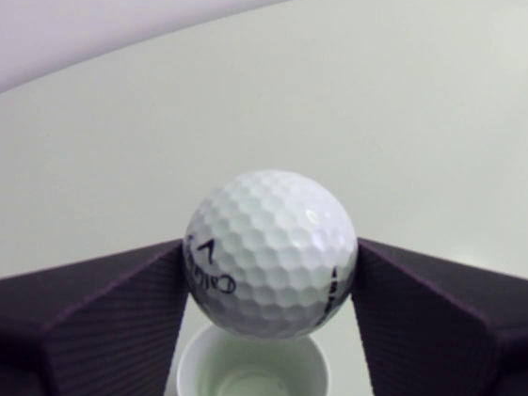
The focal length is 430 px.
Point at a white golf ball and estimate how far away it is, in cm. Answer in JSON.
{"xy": [272, 254], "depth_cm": 10.8}
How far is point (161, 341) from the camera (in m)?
0.103
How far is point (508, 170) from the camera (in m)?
0.424
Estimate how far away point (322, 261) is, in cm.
11.0
